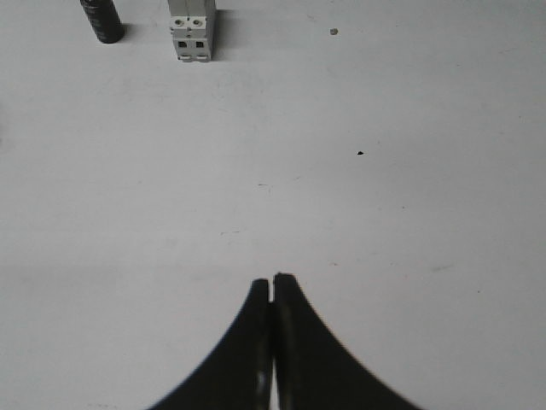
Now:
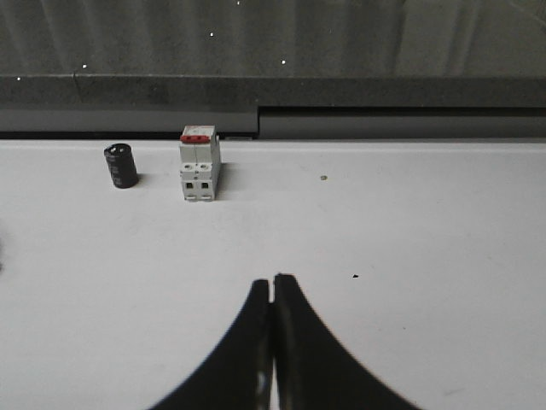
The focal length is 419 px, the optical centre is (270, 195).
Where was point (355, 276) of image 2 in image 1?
[360, 153]
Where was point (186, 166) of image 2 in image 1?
[177, 22]
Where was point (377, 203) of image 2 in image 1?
[391, 66]
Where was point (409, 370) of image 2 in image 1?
[403, 248]
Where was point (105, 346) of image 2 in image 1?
[115, 222]
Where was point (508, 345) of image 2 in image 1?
[501, 225]
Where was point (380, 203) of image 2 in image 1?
[394, 66]
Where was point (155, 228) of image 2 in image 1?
[150, 95]
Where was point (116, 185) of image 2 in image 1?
[101, 40]
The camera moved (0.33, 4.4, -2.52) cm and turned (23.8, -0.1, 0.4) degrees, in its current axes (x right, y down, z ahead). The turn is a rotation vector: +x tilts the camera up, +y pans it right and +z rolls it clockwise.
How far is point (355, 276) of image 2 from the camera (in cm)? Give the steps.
Match in image 1: (360, 153)
Lens distortion: small
Without the rotation = (360, 153) rotated by (-23.8, 0.1, -0.4) degrees = (365, 331)
Disparity in y = 331 - 276 = 55 px
Pixels from centre = 331 - 195 = 136 px
Depth = (focal length * move down - pixels from centre * move ahead) / disparity = (419 * 4.4 - 136 * (-2.52)) / 55 = (1843.6 - (-342.72)) / 55 = 2186.32 / 55 = 39.8 cm
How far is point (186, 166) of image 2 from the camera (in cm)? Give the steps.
Match in image 1: (177, 22)
Lens distortion: small
Without the rotation = (177, 22) rotated by (-23.8, 0.1, -0.4) degrees = (184, 206)
Disparity in y = 206 - 166 = 40 px
Pixels from centre = 206 - 195 = 11 px
Depth = (focal length * move down - pixels from centre * move ahead) / disparity = (419 * 4.4 - 11 * (-2.52)) / 40 = (1843.6 - (-27.72)) / 40 = 1871.32 / 40 = 46.8 cm
